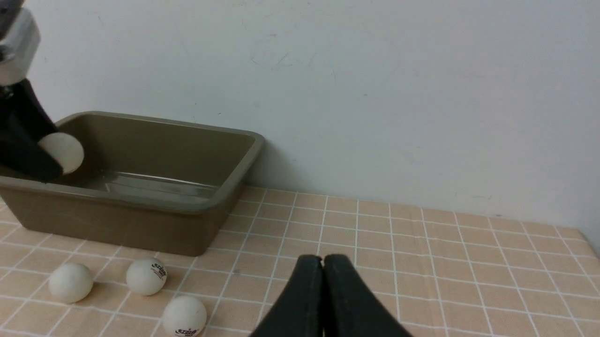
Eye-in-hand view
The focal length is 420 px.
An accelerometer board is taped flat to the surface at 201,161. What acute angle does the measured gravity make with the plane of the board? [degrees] approximately 3 degrees
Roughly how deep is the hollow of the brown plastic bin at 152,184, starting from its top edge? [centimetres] approximately 9.1 cm
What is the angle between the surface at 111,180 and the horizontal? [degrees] approximately 2 degrees
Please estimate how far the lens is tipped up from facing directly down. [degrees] approximately 63 degrees
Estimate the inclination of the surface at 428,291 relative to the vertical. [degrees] approximately 90 degrees
